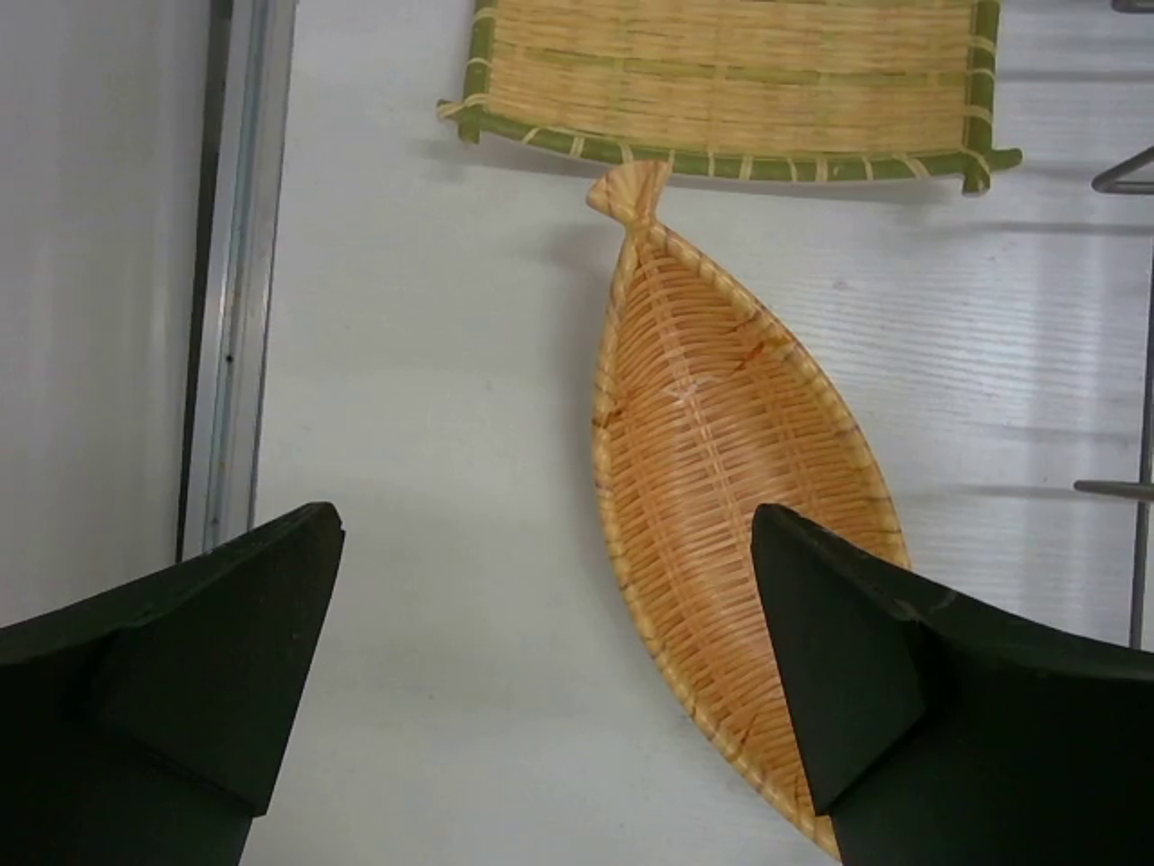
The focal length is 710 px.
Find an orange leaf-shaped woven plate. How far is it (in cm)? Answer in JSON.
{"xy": [718, 419], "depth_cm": 29.0}
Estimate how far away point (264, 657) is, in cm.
11.0
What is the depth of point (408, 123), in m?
0.308
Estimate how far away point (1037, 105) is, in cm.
28.6
